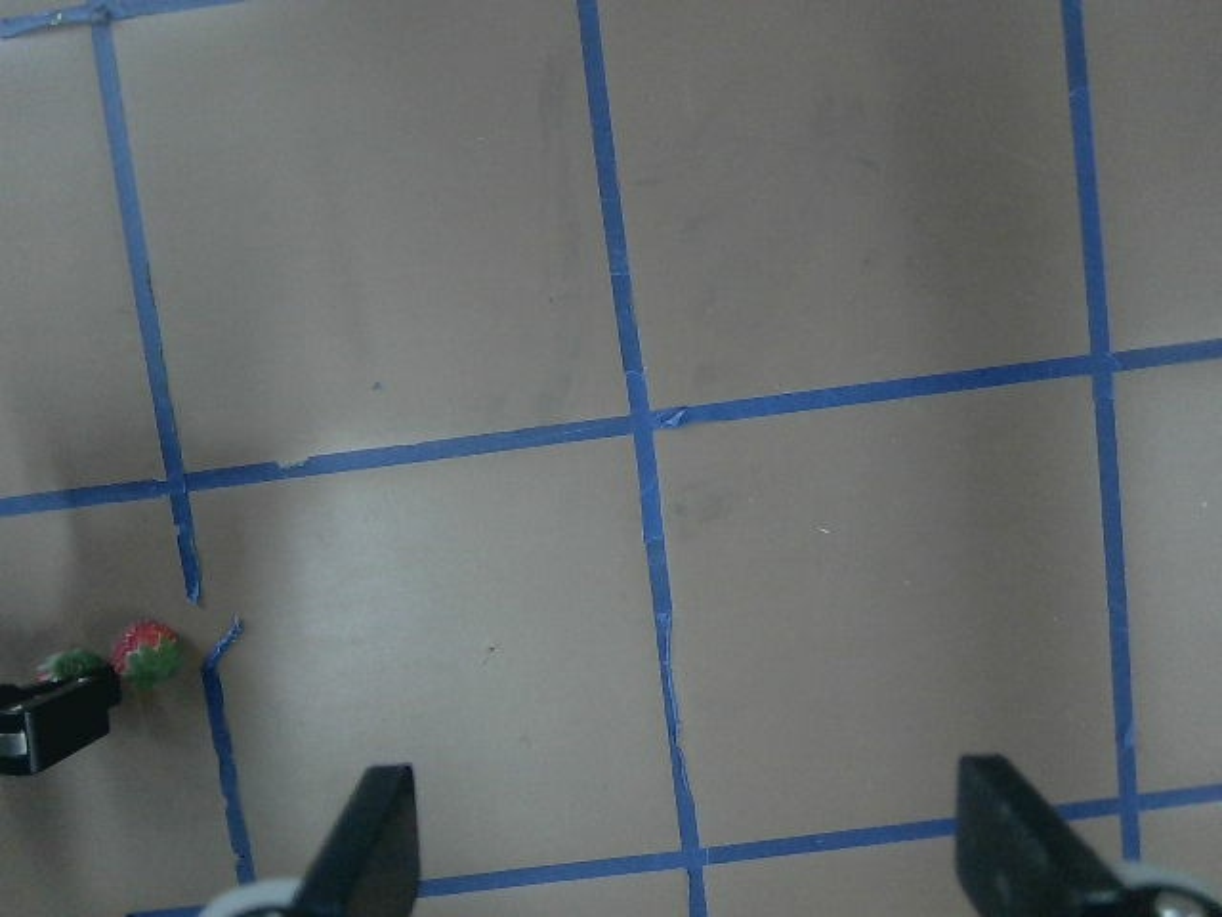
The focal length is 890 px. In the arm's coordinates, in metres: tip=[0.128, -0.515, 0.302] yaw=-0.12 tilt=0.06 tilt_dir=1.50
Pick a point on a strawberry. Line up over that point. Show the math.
Strawberry: at (146, 658)
Spot straight below the gripper: (646, 549)
Offset right in the picture ≈ -0.249 m
Offset up in the picture ≈ -0.044 m
Picture right, in the arm's axes = (cos(yaw), sin(yaw)) = (cos(-0.12), sin(-0.12)) = (0.993, -0.120)
Picture up, in the arm's axes = (-sin(yaw), cos(yaw)) = (0.120, 0.993)
Move = offset right × picture right + offset up × picture up = -0.249 × (0.993, -0.120) + (-0.044) × (0.120, 0.993) = (-0.253, -0.014) m
New position = tip + move = (0.128, -0.515) + (-0.253, -0.014) = (-0.125, -0.529) m
Length of the move = √((-0.253)² + (-0.014)²) = 0.253 m
Already lined up (within 0.02 m)? 0.253 ≥ 0.02, so no
